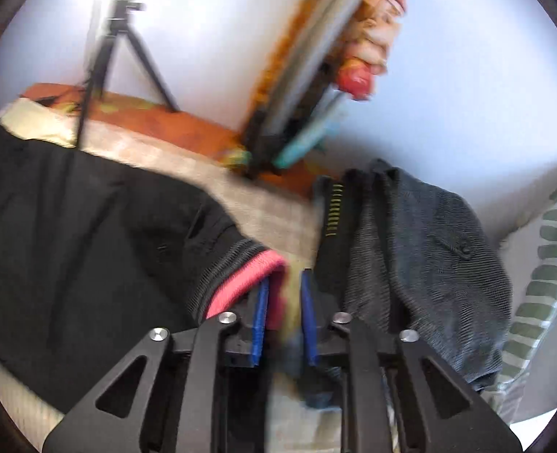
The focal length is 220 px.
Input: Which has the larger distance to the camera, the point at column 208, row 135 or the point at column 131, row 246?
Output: the point at column 208, row 135
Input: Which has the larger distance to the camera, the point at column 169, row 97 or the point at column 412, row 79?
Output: the point at column 169, row 97
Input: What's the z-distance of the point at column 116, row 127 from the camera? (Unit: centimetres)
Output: approximately 24.0 centimetres
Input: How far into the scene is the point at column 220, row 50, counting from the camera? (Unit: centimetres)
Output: approximately 23.0 centimetres
